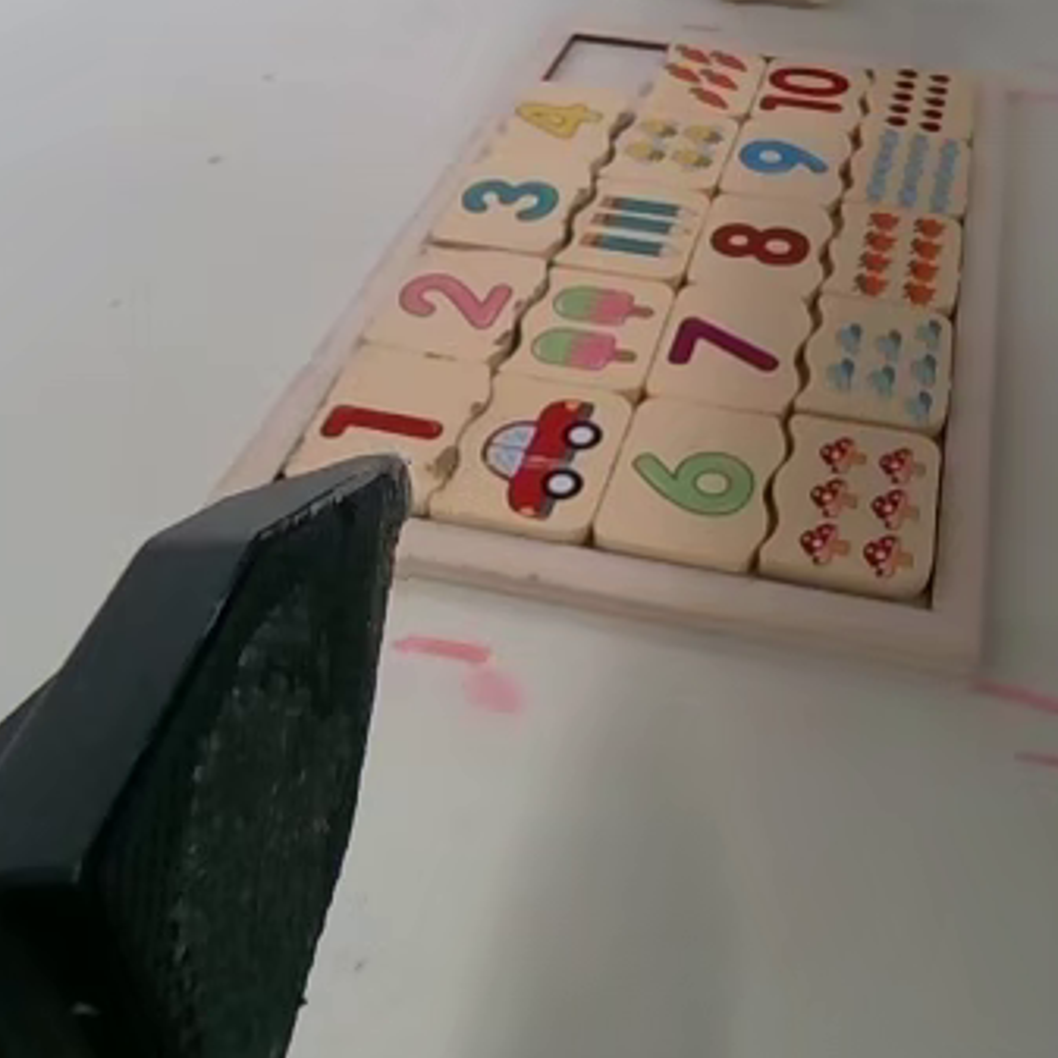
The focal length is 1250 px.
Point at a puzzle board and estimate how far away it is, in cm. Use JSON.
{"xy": [670, 350], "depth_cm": 24.3}
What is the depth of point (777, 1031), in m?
0.151
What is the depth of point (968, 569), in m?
0.208
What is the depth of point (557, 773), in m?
0.177
